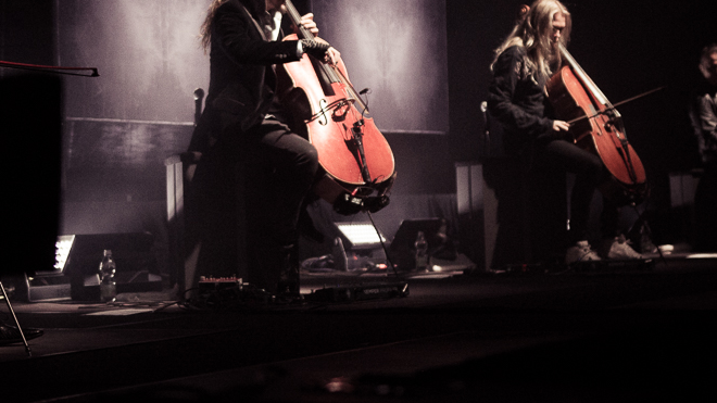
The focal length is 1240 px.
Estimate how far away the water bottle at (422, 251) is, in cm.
735.9
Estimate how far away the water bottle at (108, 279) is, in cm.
610.2
